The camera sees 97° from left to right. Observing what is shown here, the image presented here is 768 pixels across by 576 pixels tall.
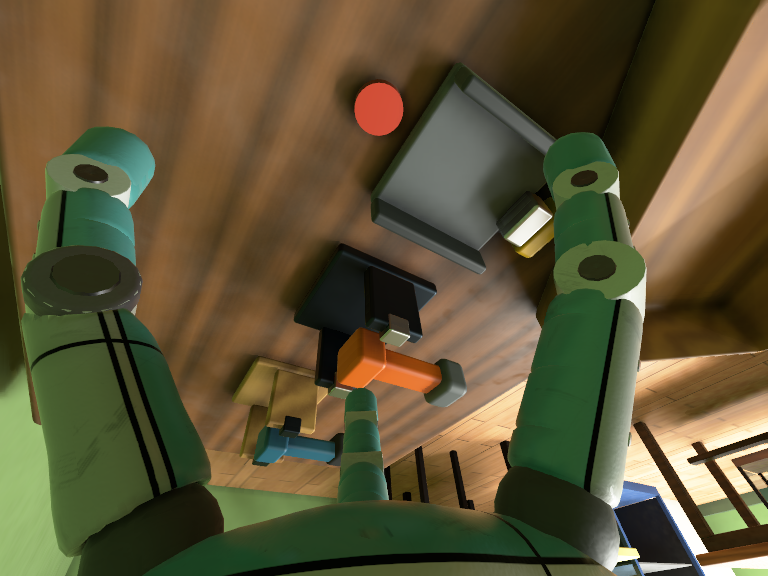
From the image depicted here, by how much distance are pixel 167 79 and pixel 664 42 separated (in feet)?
0.964

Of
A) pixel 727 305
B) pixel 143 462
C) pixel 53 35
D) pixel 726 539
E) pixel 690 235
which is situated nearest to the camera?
pixel 143 462

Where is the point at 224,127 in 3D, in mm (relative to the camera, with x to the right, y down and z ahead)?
(-109, -110, 233)

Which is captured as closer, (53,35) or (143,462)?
(143,462)

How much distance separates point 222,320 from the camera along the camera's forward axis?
0.368 meters

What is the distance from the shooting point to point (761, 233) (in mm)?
322

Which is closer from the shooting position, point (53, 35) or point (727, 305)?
point (53, 35)

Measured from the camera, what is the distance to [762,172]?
27.7 cm

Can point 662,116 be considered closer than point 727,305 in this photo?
Yes

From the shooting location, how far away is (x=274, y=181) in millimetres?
263

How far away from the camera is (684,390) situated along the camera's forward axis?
2.305 meters

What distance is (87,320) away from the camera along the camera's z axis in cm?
5.2

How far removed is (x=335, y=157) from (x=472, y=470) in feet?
11.636

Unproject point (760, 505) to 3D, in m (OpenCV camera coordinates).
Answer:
(5.012, 2.895, 4.538)

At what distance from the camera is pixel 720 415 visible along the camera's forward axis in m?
2.636

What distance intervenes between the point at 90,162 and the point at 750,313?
535mm

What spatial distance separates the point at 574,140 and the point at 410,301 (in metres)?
0.220

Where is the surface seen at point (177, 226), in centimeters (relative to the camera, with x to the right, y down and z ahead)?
(-17.3, -5.1, 28.5)

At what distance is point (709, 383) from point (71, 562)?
4.472 metres

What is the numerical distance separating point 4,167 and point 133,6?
0.161 m

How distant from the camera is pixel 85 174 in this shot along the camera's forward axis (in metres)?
0.070

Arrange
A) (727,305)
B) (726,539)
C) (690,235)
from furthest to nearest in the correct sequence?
(726,539), (727,305), (690,235)

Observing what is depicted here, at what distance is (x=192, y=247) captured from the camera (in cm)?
30.0
